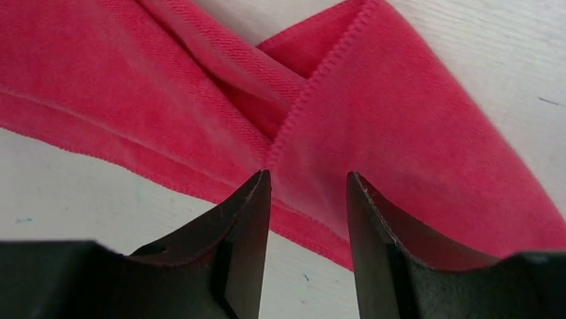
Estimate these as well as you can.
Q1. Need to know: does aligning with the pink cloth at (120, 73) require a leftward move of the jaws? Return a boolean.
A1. true

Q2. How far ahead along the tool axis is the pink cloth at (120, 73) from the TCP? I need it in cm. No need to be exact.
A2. 8 cm

